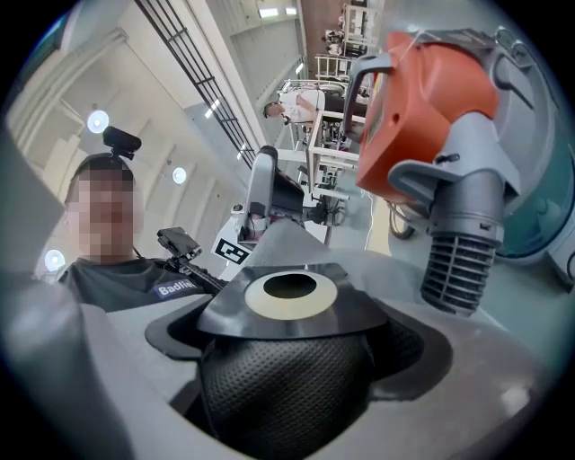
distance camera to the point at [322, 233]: 4.3 m
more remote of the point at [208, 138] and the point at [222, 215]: The point at [222, 215]
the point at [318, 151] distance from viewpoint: 1.4 m
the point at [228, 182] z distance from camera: 6.7 m
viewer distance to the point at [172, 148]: 3.8 m
